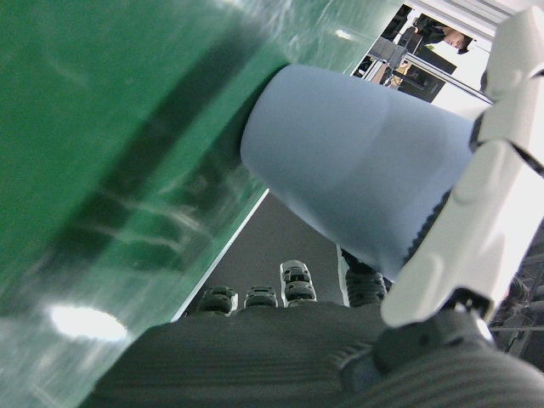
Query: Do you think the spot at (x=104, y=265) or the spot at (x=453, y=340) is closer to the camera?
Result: spot at (x=453, y=340)
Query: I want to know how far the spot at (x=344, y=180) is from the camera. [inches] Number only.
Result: 5
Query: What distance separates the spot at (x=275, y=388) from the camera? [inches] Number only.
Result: 3
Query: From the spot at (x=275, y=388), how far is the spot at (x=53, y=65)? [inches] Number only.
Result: 3
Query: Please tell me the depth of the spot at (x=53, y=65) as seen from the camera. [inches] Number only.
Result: 3
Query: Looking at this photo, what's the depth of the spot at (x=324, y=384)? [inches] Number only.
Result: 3
